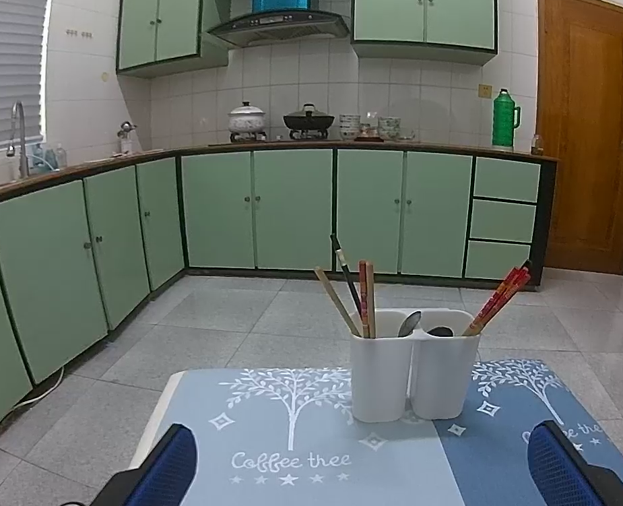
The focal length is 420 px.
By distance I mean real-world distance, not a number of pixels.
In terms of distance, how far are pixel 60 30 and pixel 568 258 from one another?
3612 millimetres

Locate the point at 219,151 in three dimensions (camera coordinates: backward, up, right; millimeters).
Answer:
(-2285, 587, -533)

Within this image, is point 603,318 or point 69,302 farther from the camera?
point 603,318

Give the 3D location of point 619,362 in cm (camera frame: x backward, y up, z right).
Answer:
(-137.5, -43.8, 132.8)

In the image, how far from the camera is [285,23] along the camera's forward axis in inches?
82.61

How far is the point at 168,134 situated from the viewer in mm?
2873

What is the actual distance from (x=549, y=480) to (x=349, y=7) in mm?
2864

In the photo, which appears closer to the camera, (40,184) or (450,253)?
(40,184)

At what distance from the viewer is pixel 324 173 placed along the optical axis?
7.234 ft

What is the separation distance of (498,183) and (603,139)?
3.674 ft

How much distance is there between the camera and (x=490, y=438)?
0.420 metres

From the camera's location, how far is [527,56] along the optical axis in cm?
222.8

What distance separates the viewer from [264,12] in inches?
81.21

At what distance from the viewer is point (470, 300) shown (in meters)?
2.051

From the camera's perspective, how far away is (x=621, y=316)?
1.799m

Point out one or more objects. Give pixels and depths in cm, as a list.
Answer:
- white utensil holder (419, 367): 44.4 cm
- spoon (408, 322): 45.7 cm

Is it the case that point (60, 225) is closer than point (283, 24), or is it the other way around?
point (60, 225)

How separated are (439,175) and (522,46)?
1200 millimetres
